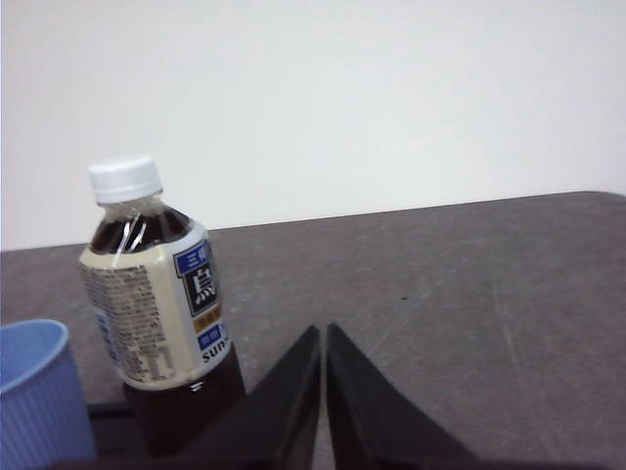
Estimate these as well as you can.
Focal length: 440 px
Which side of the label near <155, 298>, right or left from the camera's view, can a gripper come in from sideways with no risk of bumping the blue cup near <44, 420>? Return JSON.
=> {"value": "right"}
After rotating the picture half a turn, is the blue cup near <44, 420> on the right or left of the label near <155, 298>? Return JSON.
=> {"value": "right"}
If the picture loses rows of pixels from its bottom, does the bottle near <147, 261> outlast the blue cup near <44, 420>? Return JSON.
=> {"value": "yes"}
